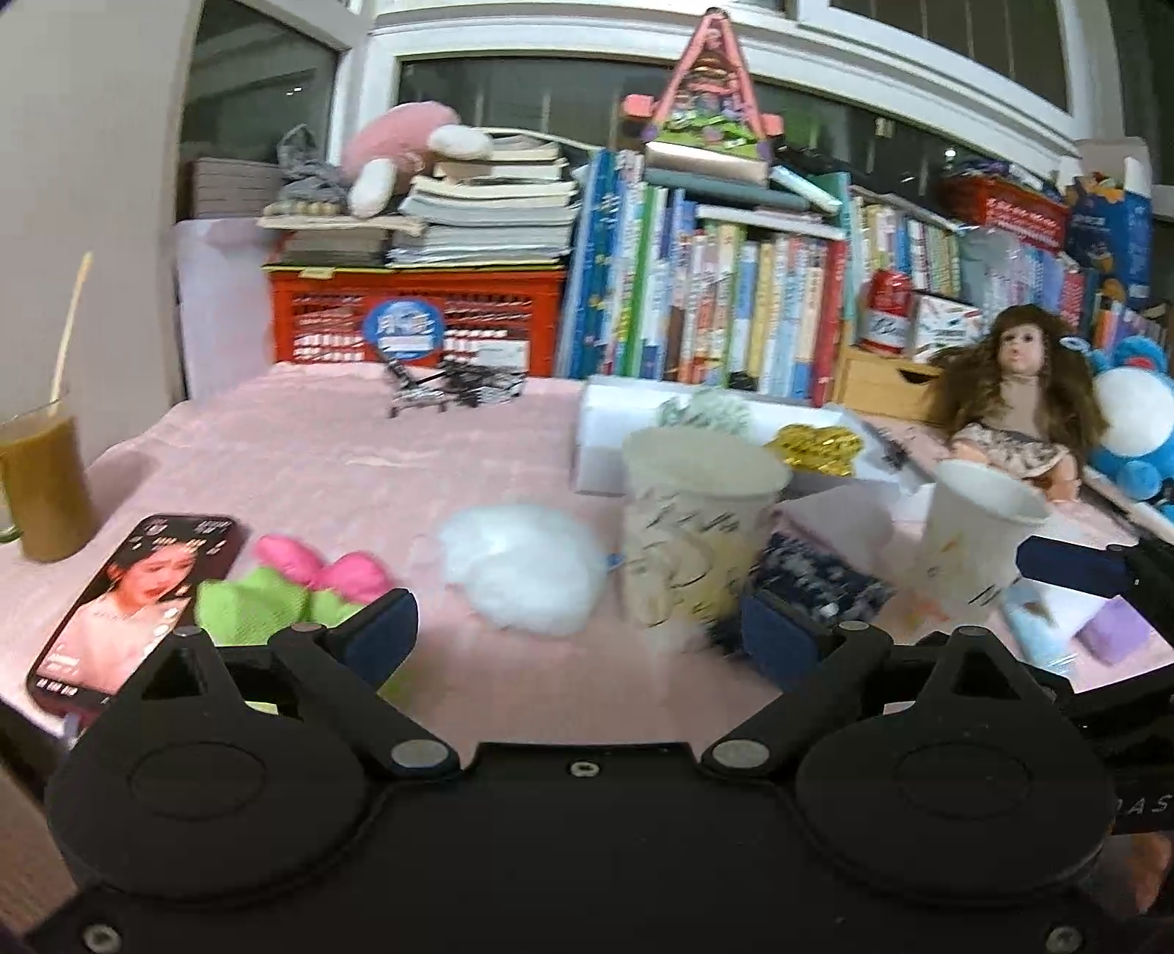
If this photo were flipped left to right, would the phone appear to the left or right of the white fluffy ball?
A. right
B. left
A
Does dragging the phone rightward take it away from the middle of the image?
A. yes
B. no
B
